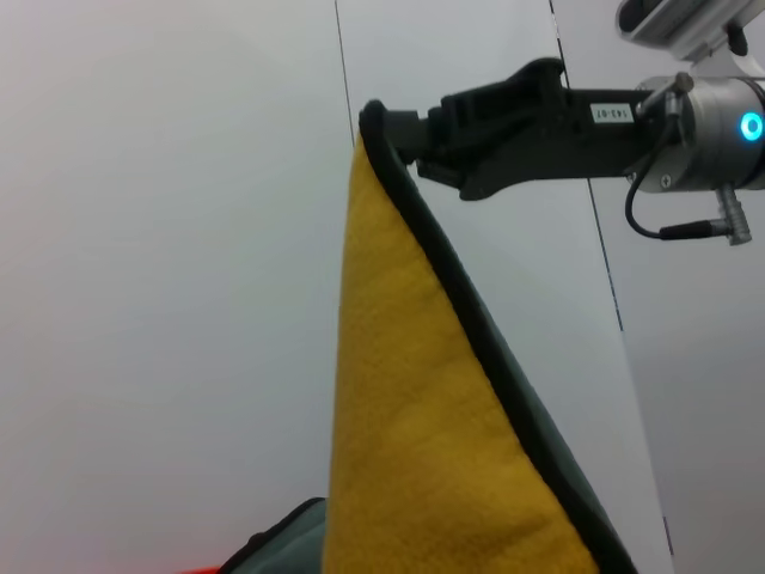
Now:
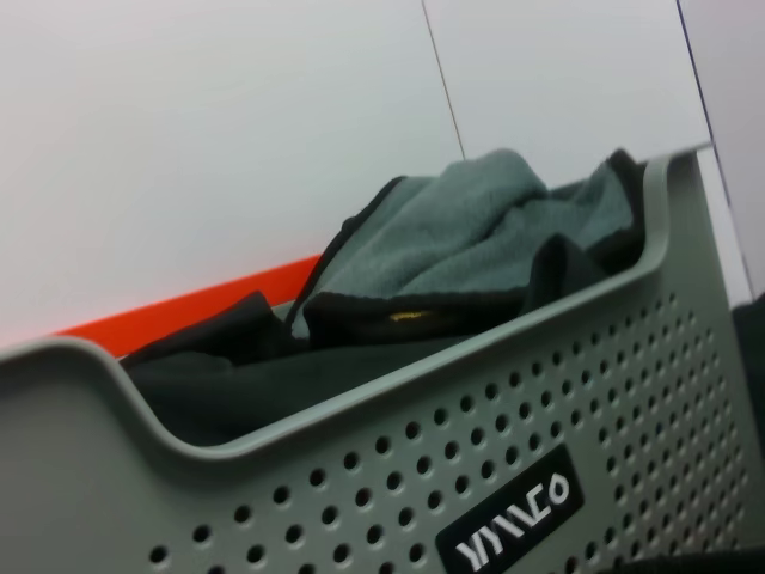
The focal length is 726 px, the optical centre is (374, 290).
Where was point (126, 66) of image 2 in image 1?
[85, 368]
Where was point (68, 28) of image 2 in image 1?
[43, 332]
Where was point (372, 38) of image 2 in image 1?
[322, 364]
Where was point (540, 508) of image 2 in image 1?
out of view
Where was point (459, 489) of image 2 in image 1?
out of view
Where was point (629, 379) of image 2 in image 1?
out of view
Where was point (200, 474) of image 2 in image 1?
out of view
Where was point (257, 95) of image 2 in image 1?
[201, 404]
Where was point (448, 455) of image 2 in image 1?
out of view
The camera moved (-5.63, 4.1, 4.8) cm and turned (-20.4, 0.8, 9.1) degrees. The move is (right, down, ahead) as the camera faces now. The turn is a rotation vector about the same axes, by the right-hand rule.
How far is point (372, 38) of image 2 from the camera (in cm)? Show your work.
Match in image 1: (322, 364)
Lens distortion: small
Without the rotation = (322, 364) rotated by (20.4, -0.8, -9.1) degrees = (302, 111)
Parallax in y = 111 - 38 = 73 px
Pixels from centre = 111 - 290 = -179 px
Depth = (focal length × move down - pixels from centre × move ahead) / parallax = (726 × 4.1 - (-179) × 4.8) / 73 = (2976.6 - (-859.2)) / 73 = 3835.8 / 73 = 52.5 cm
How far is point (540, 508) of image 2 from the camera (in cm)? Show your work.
Match in image 1: out of view, so can't triangulate
Estimated depth ≈ 21.7 cm
